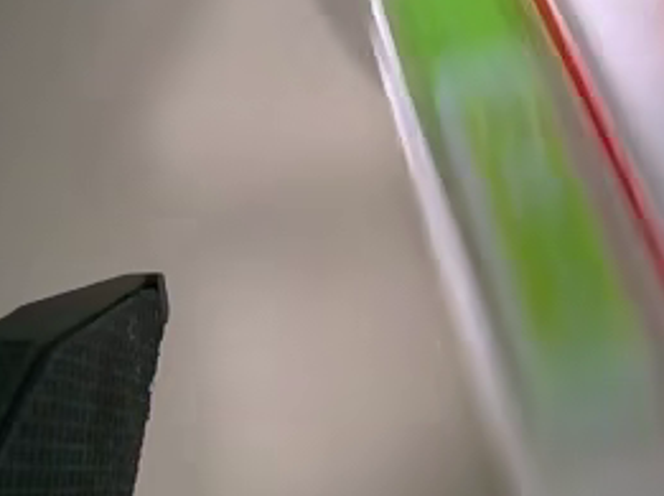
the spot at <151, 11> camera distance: 25.7 cm
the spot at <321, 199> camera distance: 21.4 cm
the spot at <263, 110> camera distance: 23.0 cm
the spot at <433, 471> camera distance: 17.9 cm
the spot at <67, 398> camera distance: 7.9 cm
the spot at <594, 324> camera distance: 18.1 cm
